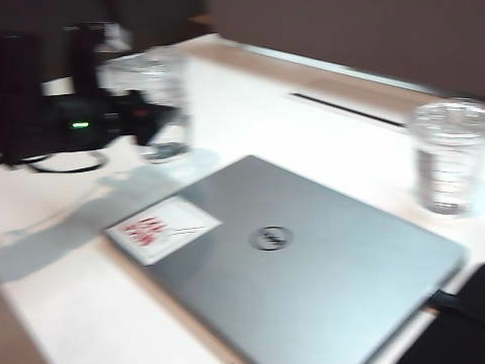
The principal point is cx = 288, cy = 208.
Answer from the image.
Tell me the x, y and z of the cup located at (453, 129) as seen from the camera, in m, with x right, y up, z backward.

(0.168, 0.080, -0.465)

so where's the silver-grey Dell laptop relative to the camera? x, y, z please, in m, axes x right, y up, z backward.

(0.017, -0.063, -0.429)

